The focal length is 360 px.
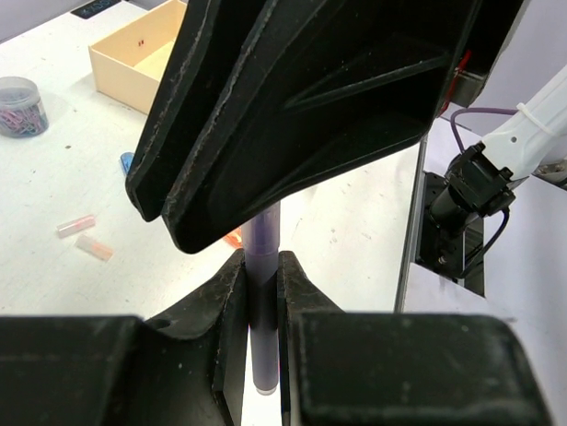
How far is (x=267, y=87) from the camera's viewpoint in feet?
0.22

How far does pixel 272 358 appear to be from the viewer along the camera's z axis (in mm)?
133

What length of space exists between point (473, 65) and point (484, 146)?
1.330 feet

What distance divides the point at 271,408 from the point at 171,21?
2.102 ft

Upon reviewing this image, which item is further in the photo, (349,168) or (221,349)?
(349,168)

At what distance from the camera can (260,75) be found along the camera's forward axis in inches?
2.64

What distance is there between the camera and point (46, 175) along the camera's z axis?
0.44 meters

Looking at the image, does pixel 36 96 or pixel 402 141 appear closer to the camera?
pixel 402 141

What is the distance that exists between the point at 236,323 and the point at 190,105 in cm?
5.5

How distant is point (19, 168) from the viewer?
43.8cm

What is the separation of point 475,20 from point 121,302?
38.7 centimetres

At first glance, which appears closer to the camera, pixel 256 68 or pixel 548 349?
pixel 256 68

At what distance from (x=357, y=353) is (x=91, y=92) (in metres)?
0.63

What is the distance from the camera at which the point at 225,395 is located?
7.6 centimetres

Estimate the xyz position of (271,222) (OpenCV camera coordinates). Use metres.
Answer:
(-0.004, 0.003, 0.110)

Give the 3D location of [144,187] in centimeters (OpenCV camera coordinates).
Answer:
(-3.2, -0.6, 8.2)

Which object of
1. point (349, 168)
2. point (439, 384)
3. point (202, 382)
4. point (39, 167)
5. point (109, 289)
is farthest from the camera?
point (39, 167)

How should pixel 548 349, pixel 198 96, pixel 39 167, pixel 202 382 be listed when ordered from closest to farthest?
pixel 202 382 → pixel 198 96 → pixel 39 167 → pixel 548 349

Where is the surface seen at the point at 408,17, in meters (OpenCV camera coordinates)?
(0.030, -0.048, 0.088)

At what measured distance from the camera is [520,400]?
1.17 inches

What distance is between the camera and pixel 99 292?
0.38 m

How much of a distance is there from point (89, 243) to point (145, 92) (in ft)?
0.78

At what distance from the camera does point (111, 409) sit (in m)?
0.03
